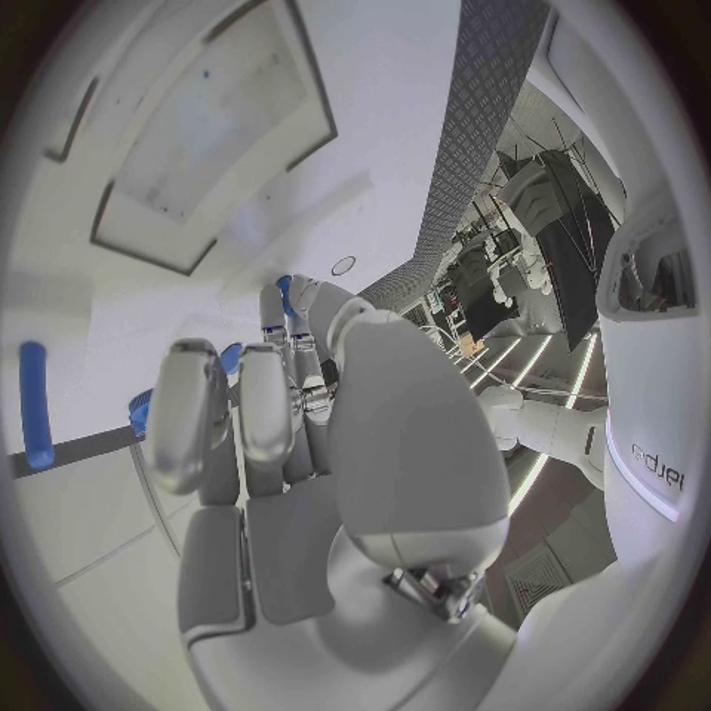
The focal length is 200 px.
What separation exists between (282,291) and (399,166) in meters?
0.096

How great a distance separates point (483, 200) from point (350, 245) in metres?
2.162

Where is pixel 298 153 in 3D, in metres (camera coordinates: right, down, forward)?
(-0.016, -0.049, 0.048)

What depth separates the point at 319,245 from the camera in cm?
11.9

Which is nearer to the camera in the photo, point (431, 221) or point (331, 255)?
point (331, 255)

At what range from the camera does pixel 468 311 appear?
236.3 centimetres

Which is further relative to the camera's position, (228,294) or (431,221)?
(431,221)

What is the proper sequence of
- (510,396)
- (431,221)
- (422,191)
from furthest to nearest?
(510,396) → (431,221) → (422,191)

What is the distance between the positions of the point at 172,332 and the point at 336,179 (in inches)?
4.95

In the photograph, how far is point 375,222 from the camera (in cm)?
13.0

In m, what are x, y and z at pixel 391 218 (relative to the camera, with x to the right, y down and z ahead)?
(0.032, -0.082, 0.135)

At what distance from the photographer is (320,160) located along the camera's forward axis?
6.8 centimetres

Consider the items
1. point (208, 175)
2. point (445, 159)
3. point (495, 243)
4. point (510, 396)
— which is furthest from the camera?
point (495, 243)

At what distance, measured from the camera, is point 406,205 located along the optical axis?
12.9 centimetres

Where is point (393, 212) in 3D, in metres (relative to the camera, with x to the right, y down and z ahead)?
(0.032, -0.083, 0.129)

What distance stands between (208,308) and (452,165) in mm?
187

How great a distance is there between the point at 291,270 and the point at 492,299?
2.950m

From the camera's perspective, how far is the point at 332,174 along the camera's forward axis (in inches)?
3.03

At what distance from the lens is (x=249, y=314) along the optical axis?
14.2cm

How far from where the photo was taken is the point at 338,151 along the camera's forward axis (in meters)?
0.068

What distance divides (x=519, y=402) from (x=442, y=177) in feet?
1.348

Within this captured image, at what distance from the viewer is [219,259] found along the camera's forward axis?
3.32 inches

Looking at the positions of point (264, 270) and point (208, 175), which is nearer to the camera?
point (208, 175)
